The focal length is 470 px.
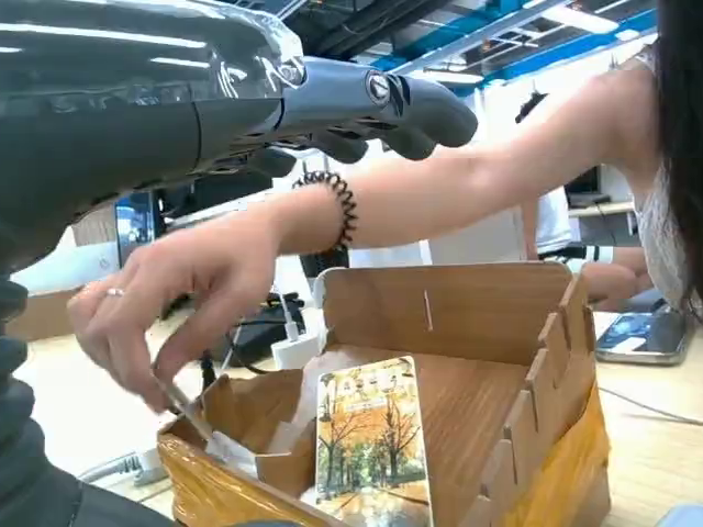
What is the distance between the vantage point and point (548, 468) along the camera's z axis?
0.656ft

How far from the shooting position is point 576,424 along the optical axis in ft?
0.72

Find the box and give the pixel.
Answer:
[449,307]

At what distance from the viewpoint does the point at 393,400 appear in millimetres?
235

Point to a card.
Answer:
[371, 439]

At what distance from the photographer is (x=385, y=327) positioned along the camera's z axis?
34.0cm
